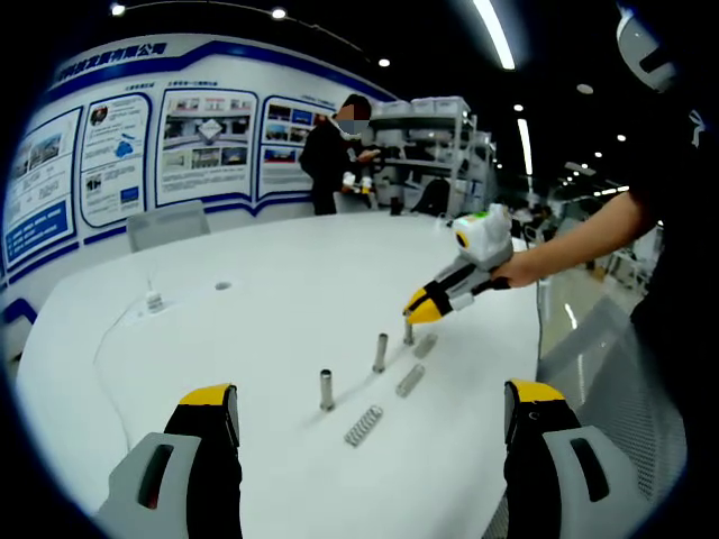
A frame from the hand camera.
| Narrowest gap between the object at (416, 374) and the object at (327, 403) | 78 millimeters |
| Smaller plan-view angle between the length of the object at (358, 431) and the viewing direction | 36 degrees |
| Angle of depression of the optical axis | 22 degrees |
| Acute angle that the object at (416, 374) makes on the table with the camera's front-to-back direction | 39 degrees |
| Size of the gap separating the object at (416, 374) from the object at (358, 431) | 37 millimeters |
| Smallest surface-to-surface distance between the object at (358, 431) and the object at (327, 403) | 34 millimeters |
